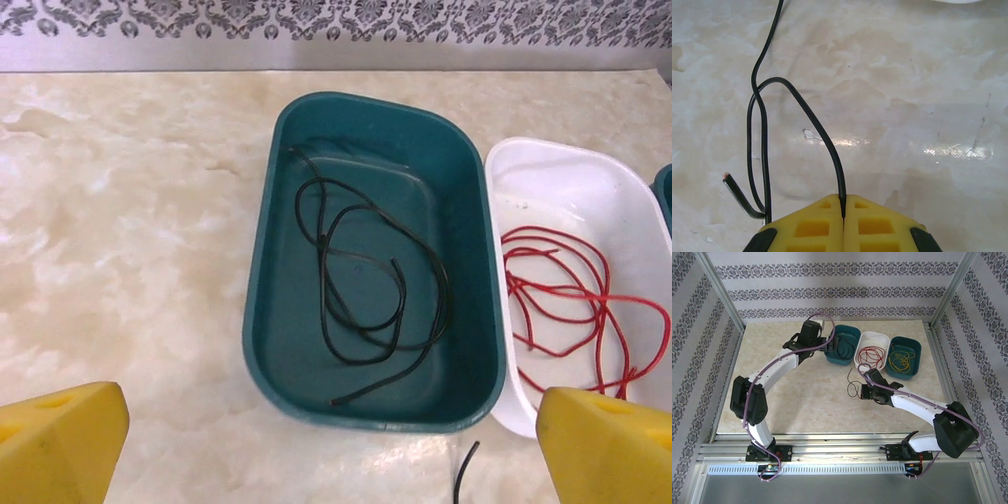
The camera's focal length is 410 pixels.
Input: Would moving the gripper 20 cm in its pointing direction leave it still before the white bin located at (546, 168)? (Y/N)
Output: Y
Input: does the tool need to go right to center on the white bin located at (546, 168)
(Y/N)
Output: Y
